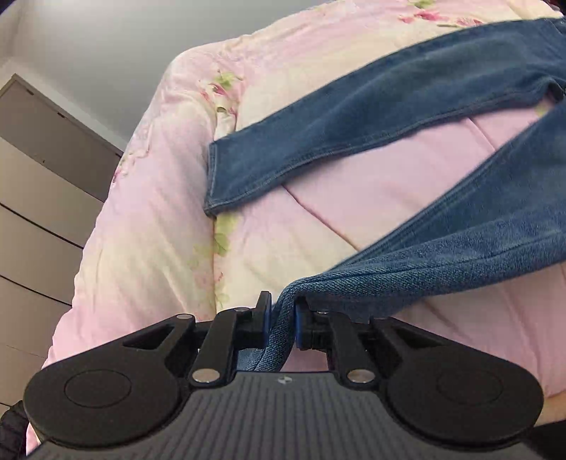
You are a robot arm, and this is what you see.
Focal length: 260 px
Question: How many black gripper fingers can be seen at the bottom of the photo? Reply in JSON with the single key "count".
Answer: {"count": 2}

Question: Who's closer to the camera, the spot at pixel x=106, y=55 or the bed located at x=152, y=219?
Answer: Of the spot at pixel x=106, y=55 and the bed located at x=152, y=219, nearest the camera position is the bed located at x=152, y=219.

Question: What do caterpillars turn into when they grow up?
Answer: Caterpillars turn into butterflies or moths.

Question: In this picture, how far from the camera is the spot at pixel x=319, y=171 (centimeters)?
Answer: The spot at pixel x=319, y=171 has a depth from the camera of 34.8 centimetres.

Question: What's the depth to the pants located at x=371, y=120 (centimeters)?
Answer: The estimated depth of the pants located at x=371, y=120 from the camera is 31.0 centimetres.

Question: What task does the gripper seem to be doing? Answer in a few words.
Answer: Folding or spreading out clothing

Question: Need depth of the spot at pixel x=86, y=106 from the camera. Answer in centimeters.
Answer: The spot at pixel x=86, y=106 has a depth from the camera of 196.8 centimetres.

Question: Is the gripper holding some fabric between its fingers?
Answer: Yes, a piece of blue fabric is pinched between its fingers.

